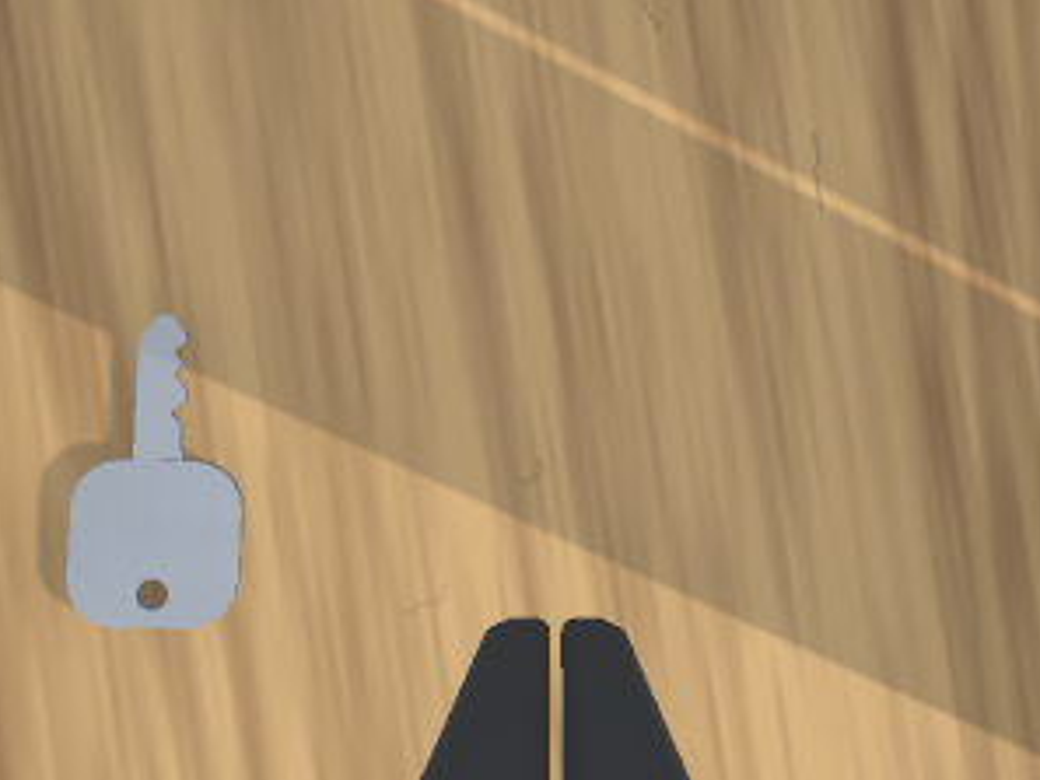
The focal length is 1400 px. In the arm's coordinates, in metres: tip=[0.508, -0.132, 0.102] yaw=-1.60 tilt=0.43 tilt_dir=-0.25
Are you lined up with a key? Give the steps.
Key: at (155, 512)
Where the gripper would land: (508, 533)
Offset right in the image ≈ -0.045 m
Offset up in the image ≈ 0.004 m
Image right, in the arm's axes = (cos(yaw), sin(yaw)) = (cos(-1.60), sin(-1.60)) = (-0.029, -1.000)
Image up, in the arm's axes = (-sin(yaw), cos(yaw)) = (1.000, -0.029)
Move = offset right × image right + offset up × image up = -0.045 × (-0.029, -1.000) + 0.004 × (1.000, -0.029) = (0.005, 0.045) m
Goal = tip + move = (0.508, -0.132) + (0.005, 0.045) = (0.513, -0.087) m
Distance to move = √(0.005² + 0.045²) = 0.045 m
Lined up (within 0.02 m)? 0.045 ≥ 0.02, so no
